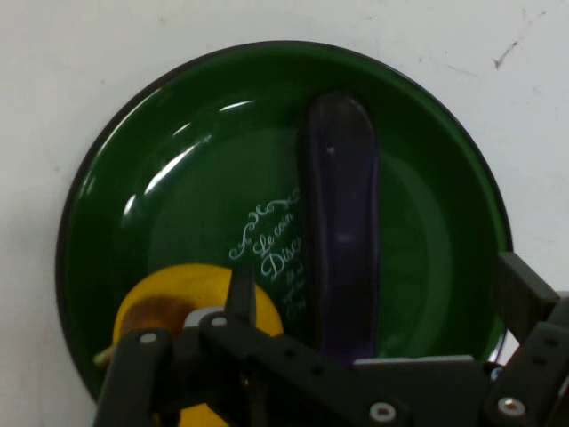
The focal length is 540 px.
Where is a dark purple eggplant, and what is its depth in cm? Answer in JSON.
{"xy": [341, 223], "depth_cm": 26.2}
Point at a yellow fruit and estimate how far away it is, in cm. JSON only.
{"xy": [170, 307], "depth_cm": 20.7}
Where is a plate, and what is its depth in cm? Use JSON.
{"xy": [187, 177], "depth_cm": 30.0}
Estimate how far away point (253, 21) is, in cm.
32.7
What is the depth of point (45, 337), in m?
0.28
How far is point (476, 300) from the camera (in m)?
0.27
